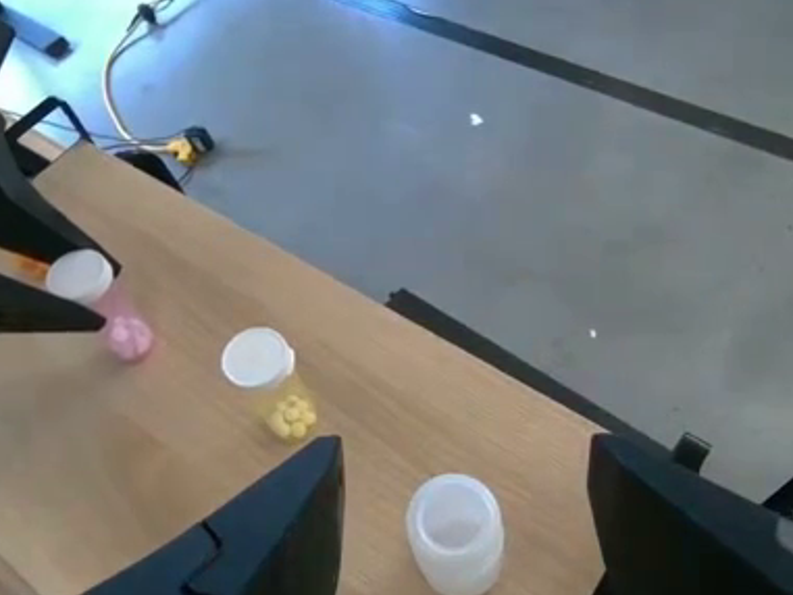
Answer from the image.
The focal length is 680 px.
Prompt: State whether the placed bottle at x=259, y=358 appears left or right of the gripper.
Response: Left.

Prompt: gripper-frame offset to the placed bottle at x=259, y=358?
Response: Left 7.0 cm, down 4.1 cm, forward 14.6 cm.

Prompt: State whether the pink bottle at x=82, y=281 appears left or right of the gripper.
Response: Left.

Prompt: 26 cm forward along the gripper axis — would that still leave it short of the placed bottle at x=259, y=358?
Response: No.

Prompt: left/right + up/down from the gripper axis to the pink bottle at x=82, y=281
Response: Left 15.5 cm, down 2.1 cm.

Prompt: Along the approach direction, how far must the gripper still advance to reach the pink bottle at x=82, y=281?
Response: 18.7 cm.

